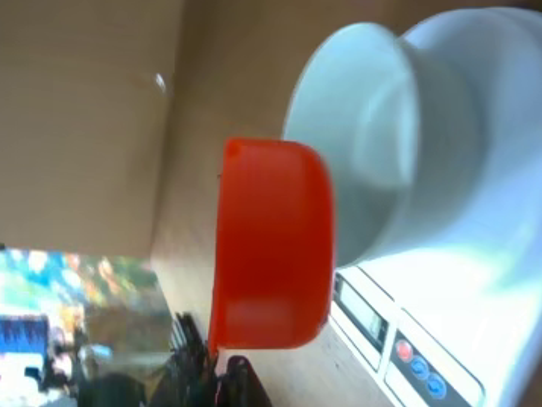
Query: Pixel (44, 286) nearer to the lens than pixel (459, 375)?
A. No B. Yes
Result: A. No
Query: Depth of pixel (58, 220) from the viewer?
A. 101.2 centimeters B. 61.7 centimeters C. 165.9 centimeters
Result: A. 101.2 centimeters
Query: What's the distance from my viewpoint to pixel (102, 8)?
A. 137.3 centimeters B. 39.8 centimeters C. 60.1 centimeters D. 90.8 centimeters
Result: D. 90.8 centimeters
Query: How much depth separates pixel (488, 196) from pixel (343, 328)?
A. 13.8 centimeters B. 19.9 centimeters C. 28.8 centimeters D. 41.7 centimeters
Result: A. 13.8 centimeters
